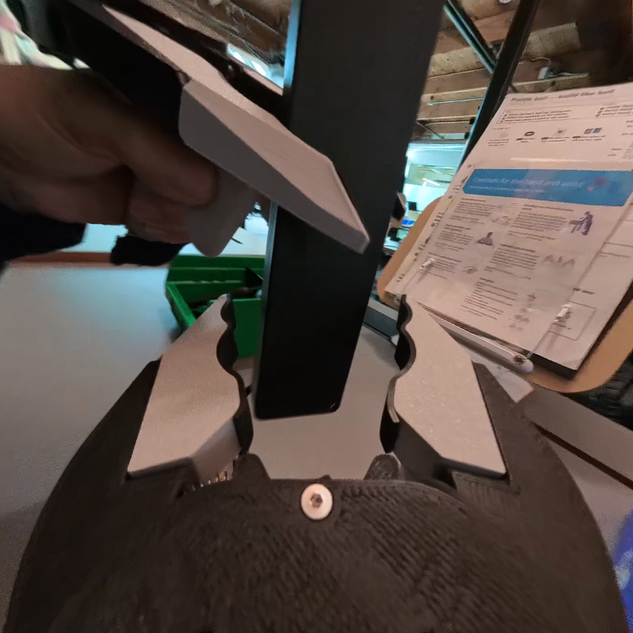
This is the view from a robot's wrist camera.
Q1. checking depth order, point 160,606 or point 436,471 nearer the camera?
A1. point 160,606

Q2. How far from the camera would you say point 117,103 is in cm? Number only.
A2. 9.2

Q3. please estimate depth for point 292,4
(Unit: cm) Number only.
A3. 8.0

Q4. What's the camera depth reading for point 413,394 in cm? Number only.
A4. 7.6

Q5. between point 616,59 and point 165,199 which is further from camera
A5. point 616,59

